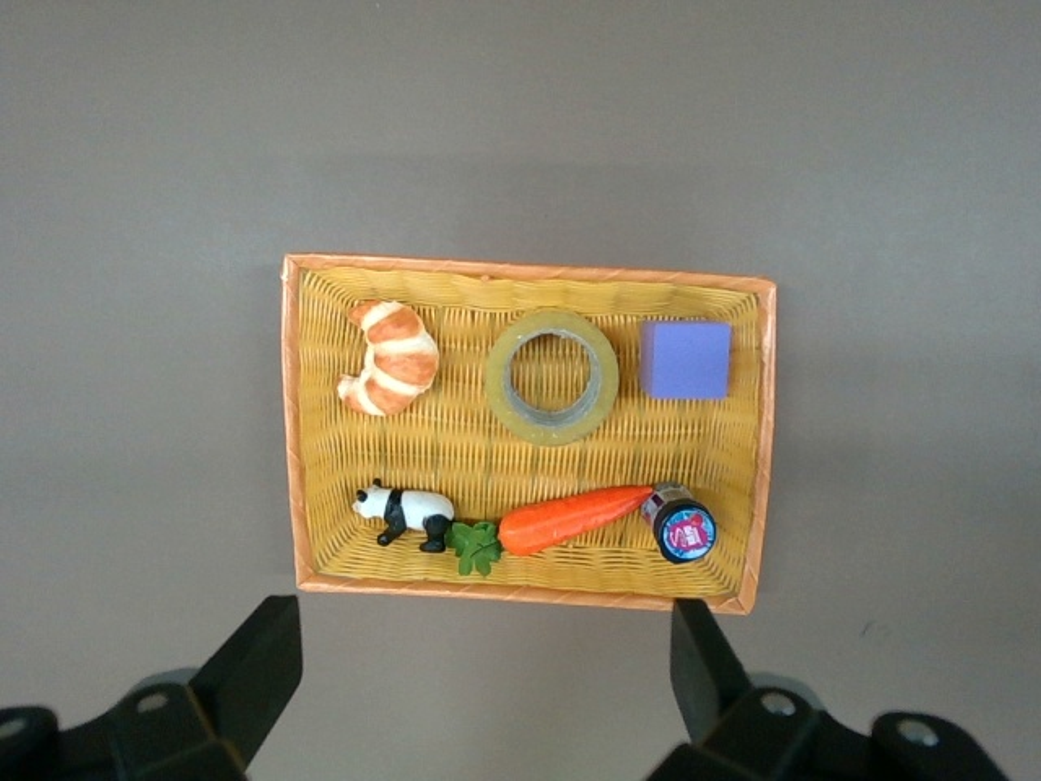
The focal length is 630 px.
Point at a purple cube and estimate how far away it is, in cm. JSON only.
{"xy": [685, 357], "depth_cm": 50.2}
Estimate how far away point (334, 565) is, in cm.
55.1
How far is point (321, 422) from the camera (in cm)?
55.1
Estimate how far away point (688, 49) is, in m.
0.535
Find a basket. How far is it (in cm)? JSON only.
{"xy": [446, 446], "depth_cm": 58.2}
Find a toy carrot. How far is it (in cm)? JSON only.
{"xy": [532, 527], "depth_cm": 55.8}
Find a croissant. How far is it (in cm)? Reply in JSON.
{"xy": [402, 357], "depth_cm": 51.8}
